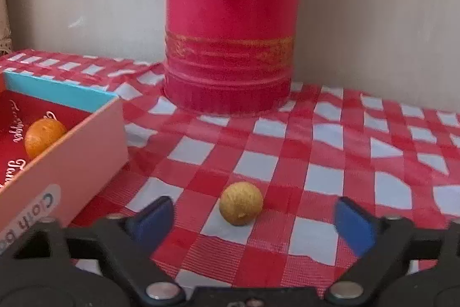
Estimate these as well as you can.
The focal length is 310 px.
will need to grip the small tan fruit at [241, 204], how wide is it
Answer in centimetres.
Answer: 2.6
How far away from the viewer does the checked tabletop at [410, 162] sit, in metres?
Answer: 0.253
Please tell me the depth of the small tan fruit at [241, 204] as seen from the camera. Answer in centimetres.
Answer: 18.2
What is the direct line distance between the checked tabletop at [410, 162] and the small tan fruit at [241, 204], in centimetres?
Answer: 16.3
